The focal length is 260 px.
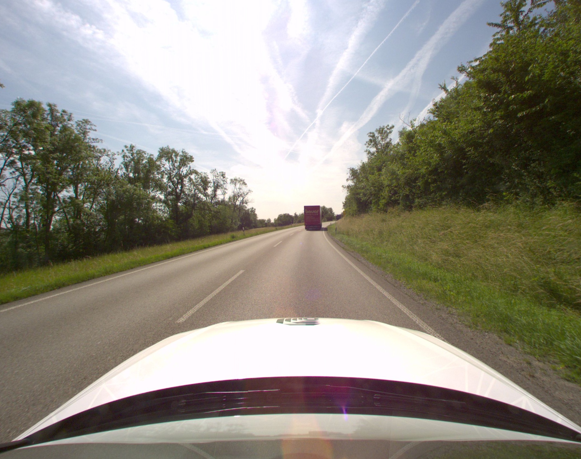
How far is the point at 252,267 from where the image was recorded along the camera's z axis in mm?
8741

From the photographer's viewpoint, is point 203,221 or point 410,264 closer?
point 410,264

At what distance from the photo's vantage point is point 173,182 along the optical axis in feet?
193

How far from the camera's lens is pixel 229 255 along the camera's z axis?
1206 cm

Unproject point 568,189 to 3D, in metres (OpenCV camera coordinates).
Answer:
(7.06, -1.00, 6.44)

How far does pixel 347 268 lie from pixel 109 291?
6462 millimetres

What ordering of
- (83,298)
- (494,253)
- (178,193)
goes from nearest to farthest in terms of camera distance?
(83,298) → (494,253) → (178,193)

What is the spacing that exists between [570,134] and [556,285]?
218 inches

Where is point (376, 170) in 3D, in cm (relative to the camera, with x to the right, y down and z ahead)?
(964, -657, 2861)

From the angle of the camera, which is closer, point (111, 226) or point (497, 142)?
point (497, 142)

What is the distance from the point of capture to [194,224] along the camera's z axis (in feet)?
217

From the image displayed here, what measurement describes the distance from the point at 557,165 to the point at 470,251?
13.3ft

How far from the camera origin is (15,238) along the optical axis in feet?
94.8

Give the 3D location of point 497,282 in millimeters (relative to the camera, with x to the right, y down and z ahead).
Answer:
(3775, 951, 4690)

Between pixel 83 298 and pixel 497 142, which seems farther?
pixel 497 142

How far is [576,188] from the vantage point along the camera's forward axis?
6224 millimetres

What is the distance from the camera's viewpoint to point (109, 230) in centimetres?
3422

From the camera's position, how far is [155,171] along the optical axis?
45.9 metres

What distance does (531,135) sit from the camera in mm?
8179

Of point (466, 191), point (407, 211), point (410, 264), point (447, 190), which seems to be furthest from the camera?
point (407, 211)

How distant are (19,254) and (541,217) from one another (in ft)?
114

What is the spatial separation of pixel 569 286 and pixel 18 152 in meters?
29.8

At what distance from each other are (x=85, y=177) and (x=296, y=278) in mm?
29414
